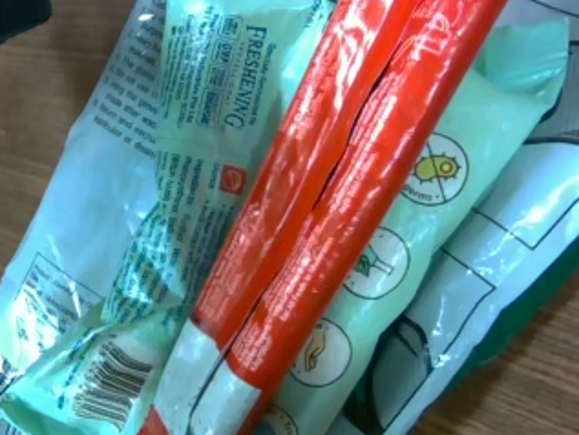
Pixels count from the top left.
Q1. Check whether the width of the barcode at pixel (119,373) is under 3 centimetres. Answer yes or no.
A1. yes

Q2. Seen from the camera, which is farther off, the barcode at pixel (119,373) or the pale green packet at pixel (508,90)?
A2. the barcode

